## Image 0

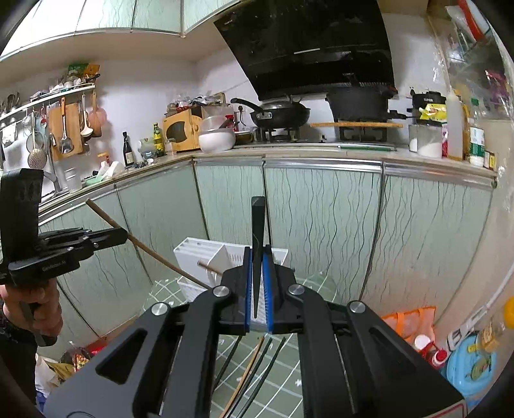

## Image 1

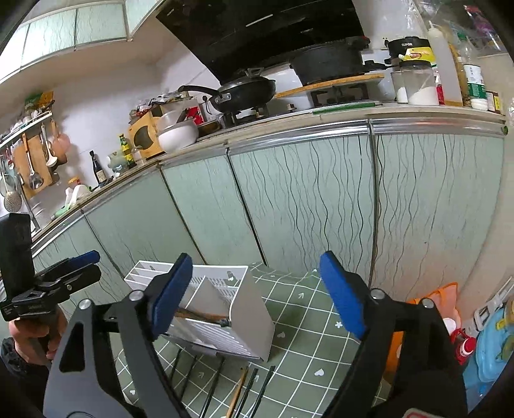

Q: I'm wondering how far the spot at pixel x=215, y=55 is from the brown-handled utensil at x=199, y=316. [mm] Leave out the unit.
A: 1195
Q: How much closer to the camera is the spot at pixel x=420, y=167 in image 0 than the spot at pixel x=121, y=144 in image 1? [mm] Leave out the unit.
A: 724
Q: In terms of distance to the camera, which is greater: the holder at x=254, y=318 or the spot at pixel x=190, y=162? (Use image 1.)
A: spot at pixel x=190, y=162
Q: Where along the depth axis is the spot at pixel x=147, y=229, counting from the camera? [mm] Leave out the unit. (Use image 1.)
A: 846
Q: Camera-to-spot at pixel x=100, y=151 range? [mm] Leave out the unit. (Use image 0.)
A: 992
